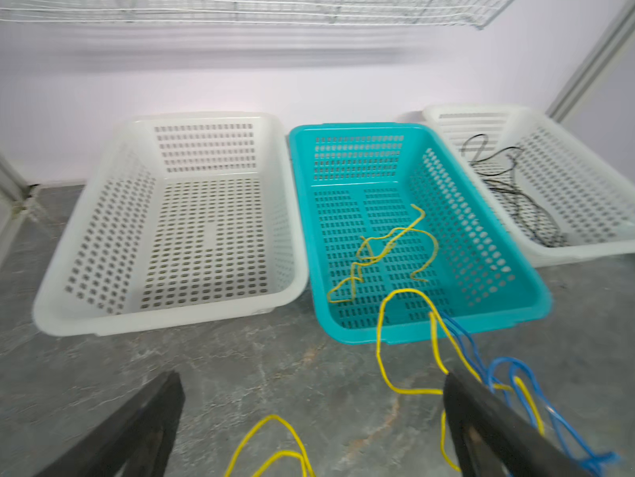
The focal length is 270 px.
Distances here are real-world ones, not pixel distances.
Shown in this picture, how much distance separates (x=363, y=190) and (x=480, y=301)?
0.26 meters

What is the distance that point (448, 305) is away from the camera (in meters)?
0.40

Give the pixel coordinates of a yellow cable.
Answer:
(383, 247)

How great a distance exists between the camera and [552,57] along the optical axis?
1.948ft

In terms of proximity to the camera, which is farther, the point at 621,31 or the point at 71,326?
the point at 621,31

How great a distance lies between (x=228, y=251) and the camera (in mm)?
415

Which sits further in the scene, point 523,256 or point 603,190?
point 603,190

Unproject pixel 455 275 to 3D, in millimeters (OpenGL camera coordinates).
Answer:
(208, -52, -417)

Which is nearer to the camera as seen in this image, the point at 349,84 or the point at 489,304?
the point at 489,304

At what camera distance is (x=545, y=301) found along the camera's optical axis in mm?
300

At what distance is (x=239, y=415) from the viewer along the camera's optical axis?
0.30m

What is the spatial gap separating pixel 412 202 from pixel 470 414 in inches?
18.69

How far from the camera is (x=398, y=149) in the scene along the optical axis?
1.673 ft

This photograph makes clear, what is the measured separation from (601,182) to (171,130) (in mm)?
737

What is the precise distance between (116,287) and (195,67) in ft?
1.10

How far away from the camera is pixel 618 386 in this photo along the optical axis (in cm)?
36.2

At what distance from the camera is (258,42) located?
42.5 cm

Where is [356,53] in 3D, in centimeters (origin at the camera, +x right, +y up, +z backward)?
(7.0, 31.1, -48.0)
